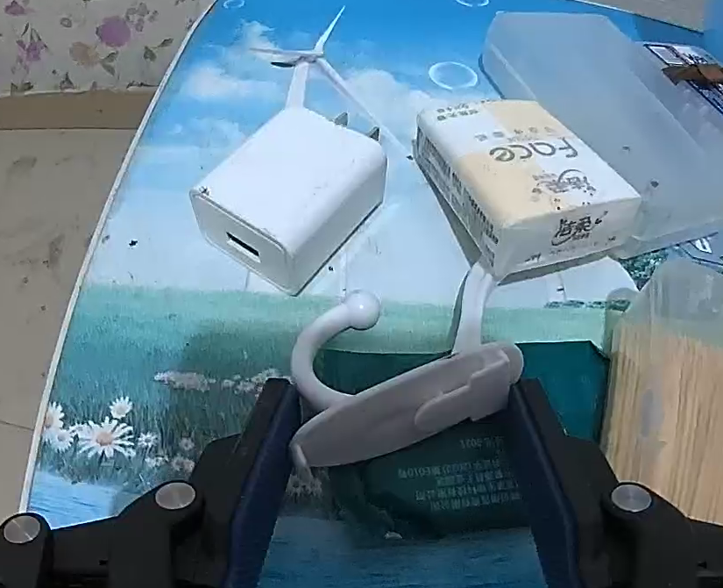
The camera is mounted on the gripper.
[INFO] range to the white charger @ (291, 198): 13.8 centimetres
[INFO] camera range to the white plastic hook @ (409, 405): 11.2 centimetres
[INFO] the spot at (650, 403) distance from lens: 12.2 centimetres
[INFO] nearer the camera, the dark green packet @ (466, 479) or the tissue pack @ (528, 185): The dark green packet
